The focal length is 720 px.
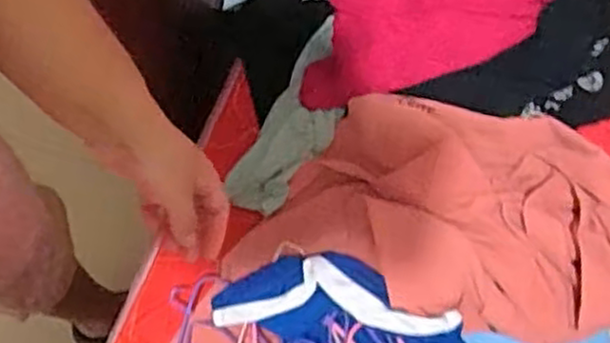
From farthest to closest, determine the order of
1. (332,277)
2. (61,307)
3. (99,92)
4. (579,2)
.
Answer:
(61,307) > (332,277) > (579,2) > (99,92)

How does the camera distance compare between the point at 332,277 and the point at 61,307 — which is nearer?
the point at 332,277

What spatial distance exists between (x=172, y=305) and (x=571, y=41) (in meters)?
0.520

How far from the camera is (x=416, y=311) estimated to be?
749mm

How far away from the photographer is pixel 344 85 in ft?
2.695

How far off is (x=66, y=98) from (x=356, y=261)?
40.8 cm

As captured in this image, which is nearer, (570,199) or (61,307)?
(570,199)

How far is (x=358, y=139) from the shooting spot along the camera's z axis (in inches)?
31.82

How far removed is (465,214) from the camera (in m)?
0.739

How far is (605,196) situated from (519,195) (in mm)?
83

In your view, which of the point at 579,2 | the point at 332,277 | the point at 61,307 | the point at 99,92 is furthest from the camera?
the point at 61,307

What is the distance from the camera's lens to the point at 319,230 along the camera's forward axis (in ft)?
2.685

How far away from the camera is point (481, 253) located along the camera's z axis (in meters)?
0.738

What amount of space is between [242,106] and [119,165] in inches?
16.17

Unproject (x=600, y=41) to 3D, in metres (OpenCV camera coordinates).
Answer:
(0.287, -0.126, 0.687)

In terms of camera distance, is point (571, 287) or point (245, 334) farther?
point (245, 334)

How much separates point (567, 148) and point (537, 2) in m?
0.148

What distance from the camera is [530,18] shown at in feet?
2.330

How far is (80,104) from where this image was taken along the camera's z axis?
470 millimetres

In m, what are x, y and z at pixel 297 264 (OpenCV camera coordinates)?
(-0.008, 0.103, 0.803)

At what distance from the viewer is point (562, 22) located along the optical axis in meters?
0.697

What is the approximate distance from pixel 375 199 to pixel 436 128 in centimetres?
10.0

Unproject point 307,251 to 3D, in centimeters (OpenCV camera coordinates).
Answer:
(0.3, 9.0, 82.0)
